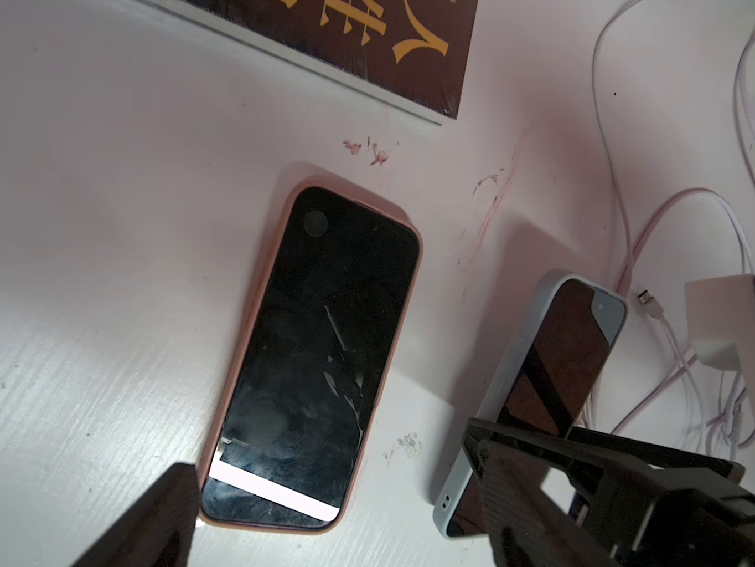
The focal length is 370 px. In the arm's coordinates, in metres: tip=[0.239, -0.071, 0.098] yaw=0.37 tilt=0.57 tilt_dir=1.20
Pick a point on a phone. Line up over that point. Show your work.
Phone: at (309, 367)
Where the gripper would land: (268, 371)
Error right in the picture ≈ 0.019 m
Error up in the picture ≈ 0.000 m
Picture right, in the arm's axes = (cos(yaw), sin(yaw)) = (cos(0.37), sin(0.37)) = (0.932, 0.362)
Picture up, in the arm's axes = (-sin(yaw), cos(yaw)) = (-0.362, 0.932)
Move = error right · picture right + error up · picture up = 0.019 · (0.932, 0.362) + 0.000 · (-0.362, 0.932) = (0.018, 0.007) m
New position = tip + move = (0.239, -0.071) + (0.018, 0.007) = (0.257, -0.064) m
Distance to move = √(0.018² + 0.007²) = 0.019 m
Lined up already (within 0.02 m)? 0.019 < 0.02, so yes
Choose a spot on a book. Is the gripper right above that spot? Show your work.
Book: at (361, 9)
Where the gripper would land: (268, 371)
Error right in the picture ≈ 0.042 m
Error up in the picture ≈ 0.155 m
Picture right, in the arm's axes = (cos(yaw), sin(yaw)) = (cos(0.37), sin(0.37)) = (0.932, 0.362)
Picture up, in the arm's axes = (-sin(yaw), cos(yaw)) = (-0.362, 0.932)
Move = error right · picture right + error up · picture up = 0.042 · (0.932, 0.362) + 0.155 · (-0.362, 0.932) = (-0.017, 0.160) m
New position = tip + move = (0.239, -0.071) + (-0.017, 0.160) = (0.222, 0.089) m
Distance to move = √((-0.017)² + 0.160²) = 0.161 m
Lined up (within 0.02 m)? 0.161 ≥ 0.02, so no
